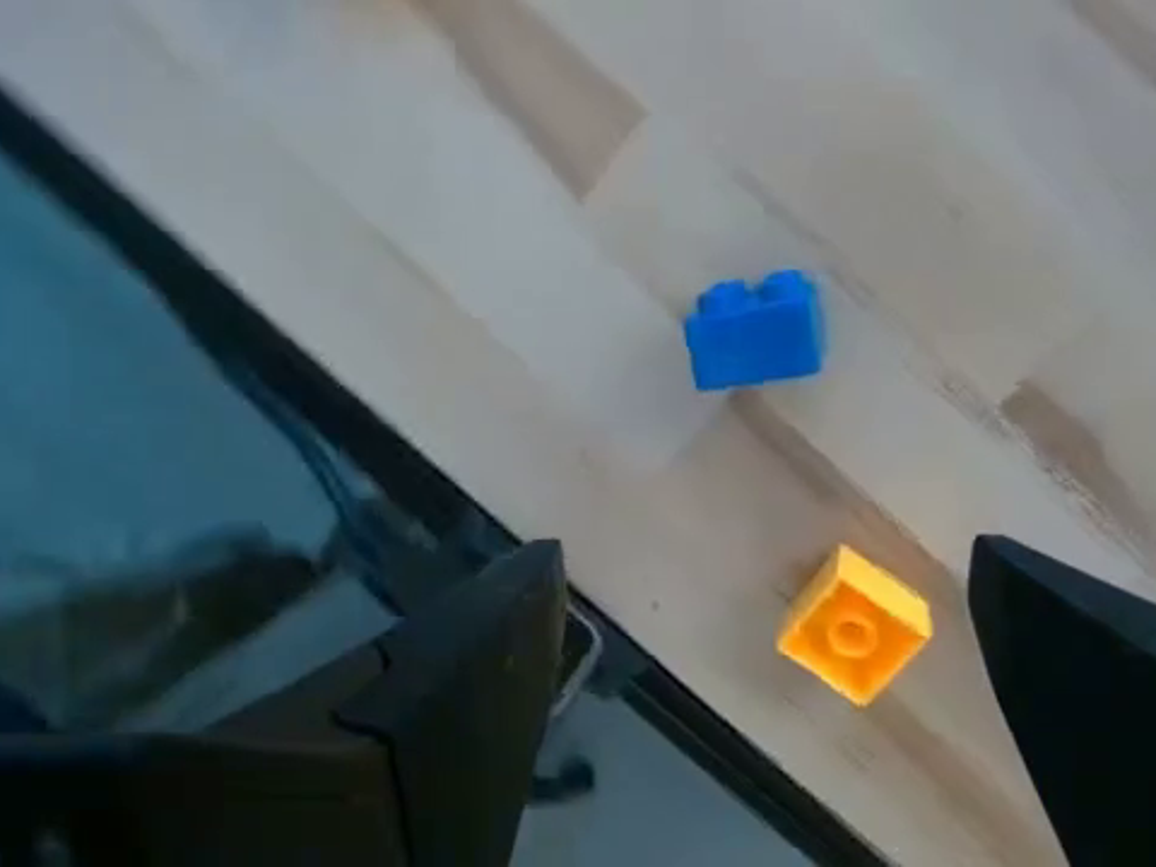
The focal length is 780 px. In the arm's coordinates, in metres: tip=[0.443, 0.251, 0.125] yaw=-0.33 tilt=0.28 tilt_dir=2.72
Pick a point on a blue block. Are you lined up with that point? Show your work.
Blue block: pixel (759, 331)
Where the gripper would land: (857, 365)
Offset right in the picture ≈ -0.021 m
Offset up in the picture ≈ 0.015 m
Picture right, in the arm's axes = (cos(yaw), sin(yaw)) = (cos(-0.33), sin(-0.33)) = (0.946, -0.324)
Picture up, in the arm's axes = (-sin(yaw), cos(yaw)) = (0.324, 0.946)
Move = offset right × picture right + offset up × picture up = -0.021 × (0.946, -0.324) + 0.015 × (0.324, 0.946) = (-0.015, 0.021) m
New position = tip + move = (0.443, 0.251) + (-0.015, 0.021) = (0.428, 0.272) m
Length of the move = √((-0.015)² + 0.021²) = 0.026 m
Lined up (within 0.02 m)? 0.026 ≥ 0.02, so no
